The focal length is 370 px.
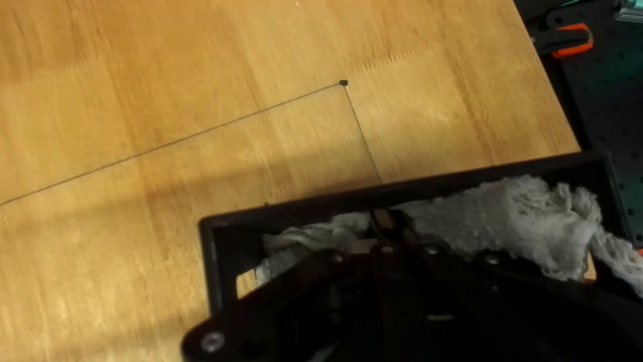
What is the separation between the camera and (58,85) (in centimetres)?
25.6

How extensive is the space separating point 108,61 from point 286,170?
0.485ft

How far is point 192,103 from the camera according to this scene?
0.258 meters

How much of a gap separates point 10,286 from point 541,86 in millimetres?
385

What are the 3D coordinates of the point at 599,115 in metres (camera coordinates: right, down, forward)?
(0.276, -0.067, 0.369)

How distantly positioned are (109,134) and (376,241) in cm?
20.9

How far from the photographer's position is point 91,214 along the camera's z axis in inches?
9.59

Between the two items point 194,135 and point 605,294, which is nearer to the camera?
point 605,294

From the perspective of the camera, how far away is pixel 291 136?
0.842 feet

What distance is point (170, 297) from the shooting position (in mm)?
238

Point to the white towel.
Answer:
(522, 221)

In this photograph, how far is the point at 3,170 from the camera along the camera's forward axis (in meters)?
0.246

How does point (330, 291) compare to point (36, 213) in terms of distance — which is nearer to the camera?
point (330, 291)

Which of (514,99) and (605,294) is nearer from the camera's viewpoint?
(605,294)

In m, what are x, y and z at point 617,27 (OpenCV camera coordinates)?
(0.302, -0.159, 0.379)

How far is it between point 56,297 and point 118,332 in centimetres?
4.6

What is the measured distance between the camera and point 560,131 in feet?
0.867

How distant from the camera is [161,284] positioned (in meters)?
0.239
